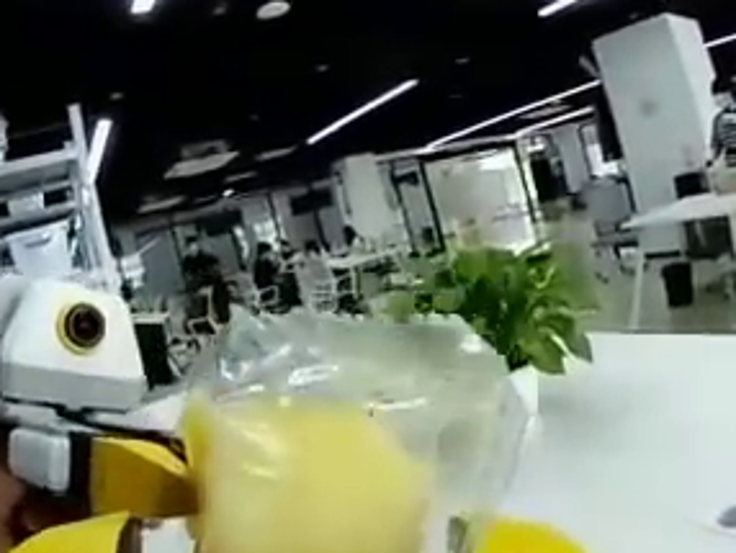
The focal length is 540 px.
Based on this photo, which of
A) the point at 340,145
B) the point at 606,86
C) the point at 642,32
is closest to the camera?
the point at 642,32

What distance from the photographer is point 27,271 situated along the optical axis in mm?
1920

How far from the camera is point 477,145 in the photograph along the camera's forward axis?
5.770 metres

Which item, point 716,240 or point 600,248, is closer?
point 716,240

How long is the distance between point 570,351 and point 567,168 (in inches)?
210.21

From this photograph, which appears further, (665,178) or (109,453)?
(665,178)

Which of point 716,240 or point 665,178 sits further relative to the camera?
point 665,178

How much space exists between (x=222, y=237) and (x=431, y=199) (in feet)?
7.470

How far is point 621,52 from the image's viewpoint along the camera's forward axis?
469.6 centimetres

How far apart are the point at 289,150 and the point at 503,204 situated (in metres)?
2.412

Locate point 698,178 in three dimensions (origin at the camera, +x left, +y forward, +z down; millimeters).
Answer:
(-2939, 4087, -850)

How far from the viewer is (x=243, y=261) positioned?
18.886ft

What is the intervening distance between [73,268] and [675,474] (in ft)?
7.512

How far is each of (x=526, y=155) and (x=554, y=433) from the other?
5.375 m

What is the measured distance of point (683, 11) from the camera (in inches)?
175.48

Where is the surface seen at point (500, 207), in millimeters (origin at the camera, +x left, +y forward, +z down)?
(-1440, 5715, -745)

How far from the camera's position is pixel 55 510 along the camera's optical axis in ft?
0.680

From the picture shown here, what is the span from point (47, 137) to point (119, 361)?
15.121ft

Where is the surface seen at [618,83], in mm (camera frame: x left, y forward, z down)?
(-2576, 4816, -1916)

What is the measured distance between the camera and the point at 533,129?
5711 mm

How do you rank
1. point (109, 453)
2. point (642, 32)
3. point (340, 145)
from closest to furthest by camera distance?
1. point (109, 453)
2. point (642, 32)
3. point (340, 145)

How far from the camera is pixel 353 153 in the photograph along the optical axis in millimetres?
5953

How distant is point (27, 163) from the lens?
1.904 meters
